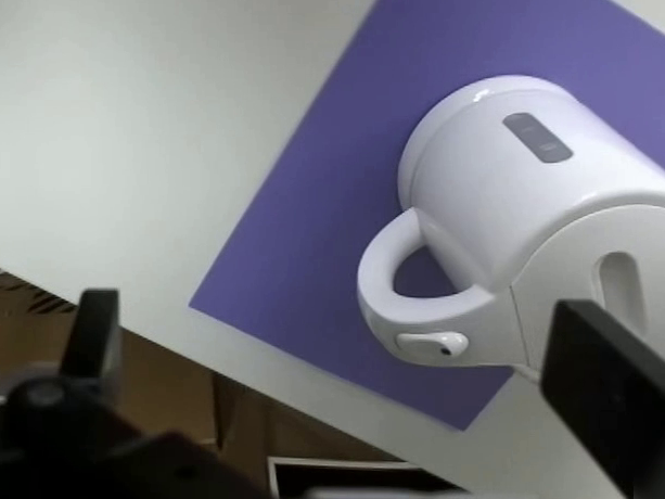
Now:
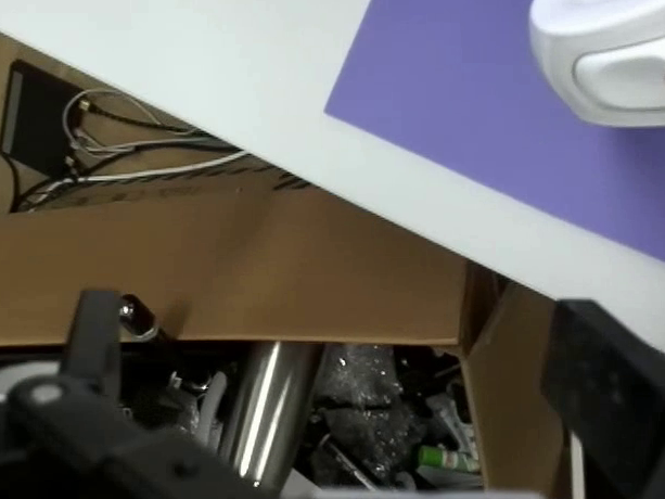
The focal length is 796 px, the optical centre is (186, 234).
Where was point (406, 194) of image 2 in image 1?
[237, 359]
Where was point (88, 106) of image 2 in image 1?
out of view
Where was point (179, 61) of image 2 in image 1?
[86, 268]
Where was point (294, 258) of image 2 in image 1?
hidden
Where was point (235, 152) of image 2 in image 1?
out of view
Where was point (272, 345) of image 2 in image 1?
hidden
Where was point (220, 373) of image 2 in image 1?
hidden
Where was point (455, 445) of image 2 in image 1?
out of view
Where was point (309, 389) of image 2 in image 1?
hidden
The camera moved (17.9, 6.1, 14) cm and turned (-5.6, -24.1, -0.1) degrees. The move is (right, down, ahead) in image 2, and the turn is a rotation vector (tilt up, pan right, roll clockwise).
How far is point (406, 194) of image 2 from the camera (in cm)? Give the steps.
In image 1: (237, 359)
Lens distortion: small
Corrected for the turn = (237, 359) rotated by (5.6, 24.1, 0.1) degrees = (602, 290)
Disparity in x = 602 - 406 = 196 px
Pixels from centre = 602 - 186 = 416 px
Depth = (focal length · move right - pixels from centre · move ahead) / disparity = (796 · 17.9 - 416 · 14) / 196 = (14248.4 - 5824) / 196 = 8424.4 / 196 = 43.0 cm
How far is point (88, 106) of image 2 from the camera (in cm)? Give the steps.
In image 1: out of view, so can't triangulate
Depth by eye ≈ 134.5 cm
